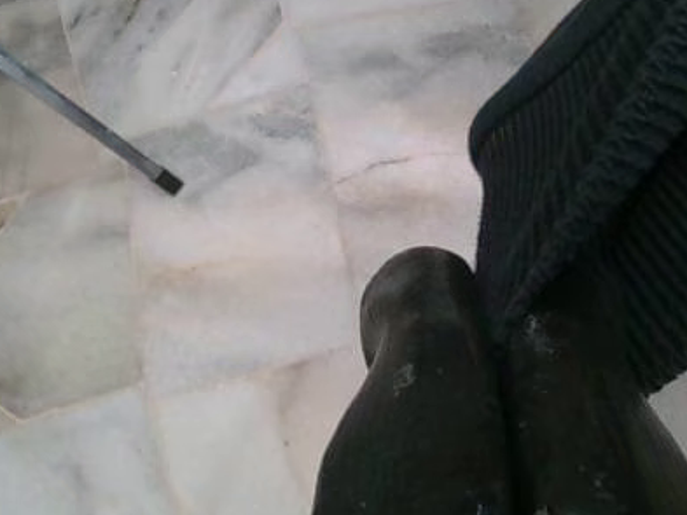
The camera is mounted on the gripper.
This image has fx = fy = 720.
[request] What's the camera's distance to the spot at (317,315)?
[reply] 82 cm
[request] Is the spot at (675,65) nearer the camera than the spot at (285,494), or is it the reverse?
[reply] the spot at (675,65)
[request] Work out how far the spot at (666,285) is from the camera's viewpoint.
[reply] 9 cm
